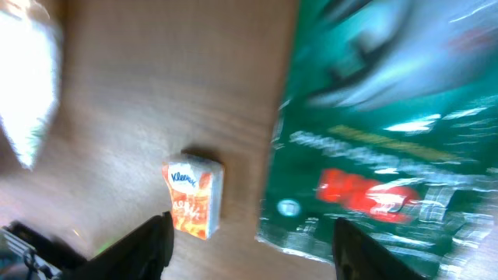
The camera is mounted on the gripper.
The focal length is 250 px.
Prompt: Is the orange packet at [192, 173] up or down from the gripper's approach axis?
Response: down

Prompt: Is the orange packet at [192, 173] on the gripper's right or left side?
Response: left

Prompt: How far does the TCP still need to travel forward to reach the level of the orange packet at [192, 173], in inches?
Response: 4.9 in

